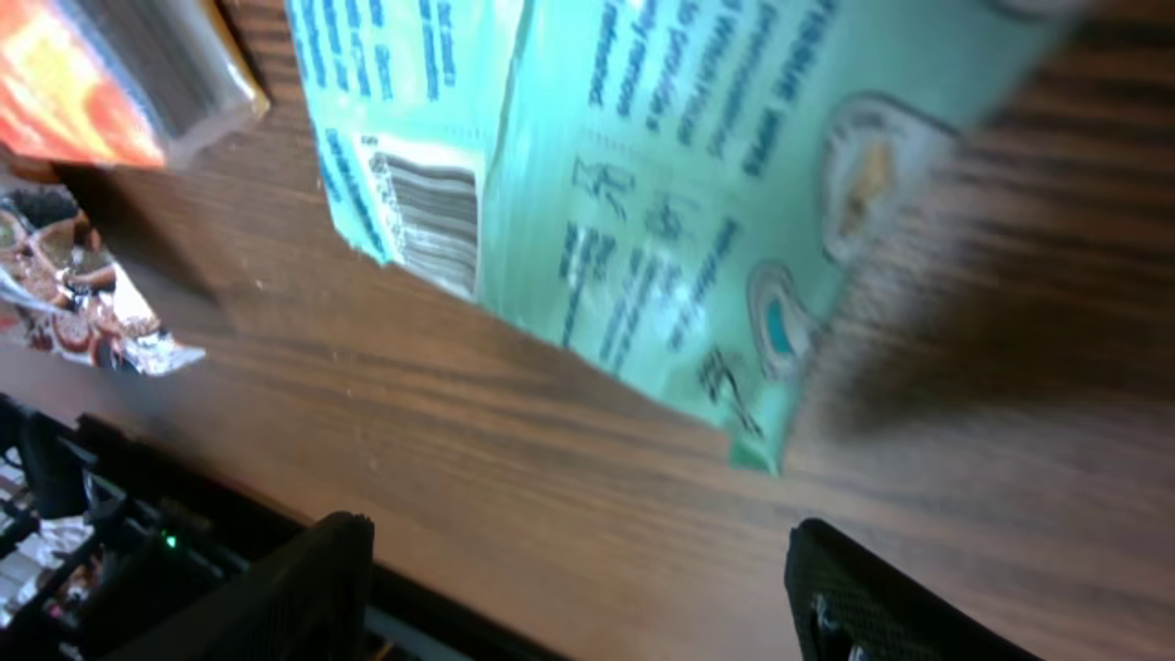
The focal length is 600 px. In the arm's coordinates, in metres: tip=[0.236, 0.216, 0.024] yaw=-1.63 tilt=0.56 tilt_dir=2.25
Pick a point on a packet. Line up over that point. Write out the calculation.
Packet: at (76, 311)
Going straight down, the gripper lands at: (651, 401)
Gap right in the picture ≈ -0.157 m
Gap up in the picture ≈ -0.019 m (measured parallel to the ground, though from here the point appears above the landing spot)
Picture right, in the arm's axes = (cos(yaw), sin(yaw)) = (cos(-1.63), sin(-1.63)) = (-0.059, -0.998)
Picture up, in the arm's axes = (-sin(yaw), cos(yaw)) = (0.998, -0.059)
Move = gap right · picture right + gap up · picture up = -0.157 · (-0.059, -0.998) + (-0.019) · (0.998, -0.059) = (-0.010, 0.158) m
Goal = tip + move = (0.236, 0.216) + (-0.010, 0.158) = (0.226, 0.374) m
Length of the move = √((-0.010)² + 0.158²) = 0.158 m
Lined up to begin with (within 0.02 m)? 0.158 ≥ 0.02, so no
